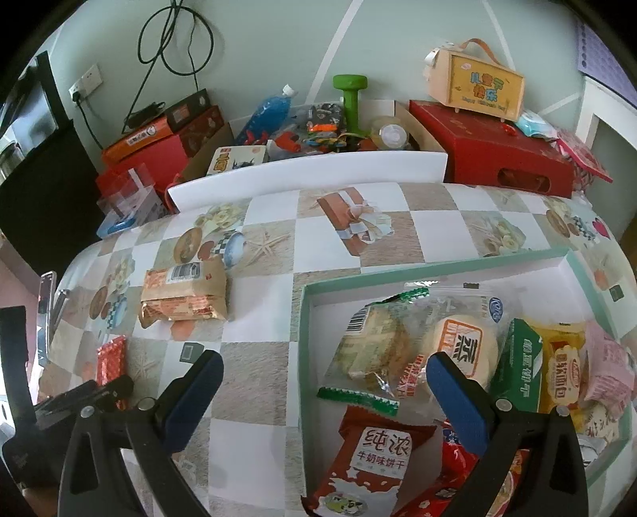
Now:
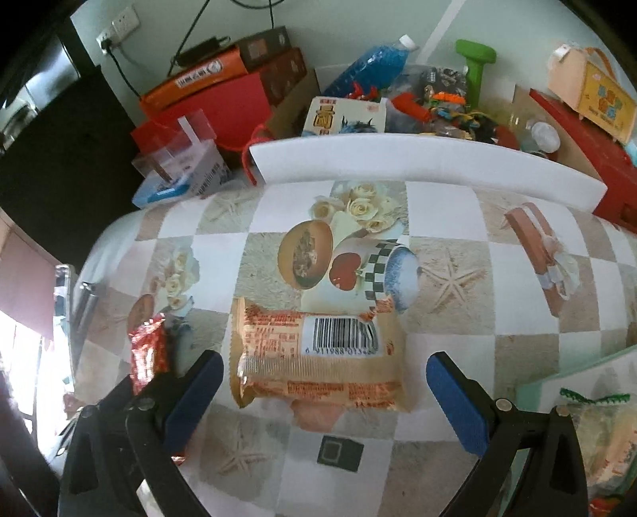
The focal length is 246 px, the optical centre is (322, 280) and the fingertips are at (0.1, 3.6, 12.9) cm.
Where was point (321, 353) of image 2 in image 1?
[174, 280]
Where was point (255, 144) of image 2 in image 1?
[171, 187]
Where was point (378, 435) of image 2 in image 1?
[212, 339]
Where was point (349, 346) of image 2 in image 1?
[186, 274]
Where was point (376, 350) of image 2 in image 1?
[198, 276]
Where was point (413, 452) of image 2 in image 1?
[233, 350]
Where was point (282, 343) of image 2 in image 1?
[159, 279]
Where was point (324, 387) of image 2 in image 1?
[177, 301]
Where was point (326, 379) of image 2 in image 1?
[176, 295]
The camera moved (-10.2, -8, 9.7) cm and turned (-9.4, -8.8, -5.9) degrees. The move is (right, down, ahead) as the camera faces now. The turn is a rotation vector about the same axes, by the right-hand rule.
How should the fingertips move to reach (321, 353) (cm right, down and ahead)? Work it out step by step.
In image 1: (174, 280)
Lens distortion: significant, but it mostly cancels in the depth
With the camera's turn undone = (174, 280) rotated by (9.4, 8.8, 5.9) degrees = (222, 228)
Disparity in y = 228 - 353 = -125 px
Pixels from centre = 228 - 280 = -52 px
Depth = (focal length × move down - pixels from centre × move ahead) / disparity = (246 × (-8) - (-52) × 9.7) / (-125) = (-1968 - (-504.4)) / (-125) = -1463.6 / (-125) = 11.7 cm
Right of the camera = (x - centre x) × depth / focal length = (321 - 322) × 11.7 / 246 = 0.0 cm
Down from the camera = (y - centre y) × depth / focal length = (353 - 280) × 11.7 / 246 = 3.5 cm
From the fingertips = (right, down, depth) - fingertips = (0.0, 3.5, 11.7) - (0.1, 3.6, 12.9) = (-0.1, -0.1, -1.2) cm
Between the fingers? yes
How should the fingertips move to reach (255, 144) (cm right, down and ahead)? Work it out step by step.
In image 1: (171, 187)
Lens distortion: too large to triangulate
Estimated depth ≈ 21.6 cm
Right of the camera ≈ -6.8 cm
Down from the camera ≈ -14.0 cm
From the fingertips = (right, down, depth) - fingertips = (-6.8, -14.0, 21.6) - (0.1, 3.6, 12.9) = (-6.9, -17.6, 8.7) cm
Between the fingers? no
